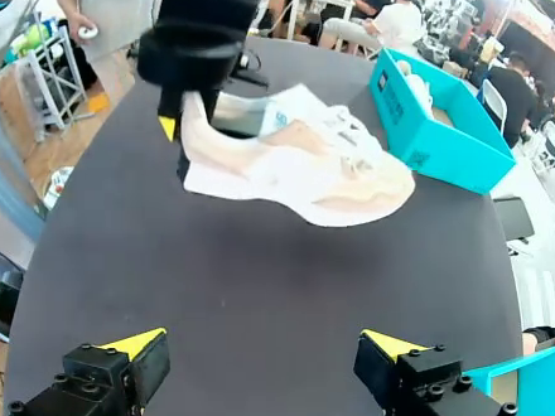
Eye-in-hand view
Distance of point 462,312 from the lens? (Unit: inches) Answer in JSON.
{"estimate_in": 14.1}
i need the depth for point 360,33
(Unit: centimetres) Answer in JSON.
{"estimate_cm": 188.3}
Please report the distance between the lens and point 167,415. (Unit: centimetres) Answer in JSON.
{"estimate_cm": 22.9}
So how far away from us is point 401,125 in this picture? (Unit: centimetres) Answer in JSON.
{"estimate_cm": 50.0}
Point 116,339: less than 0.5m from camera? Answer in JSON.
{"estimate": true}
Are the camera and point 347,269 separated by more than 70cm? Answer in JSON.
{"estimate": false}
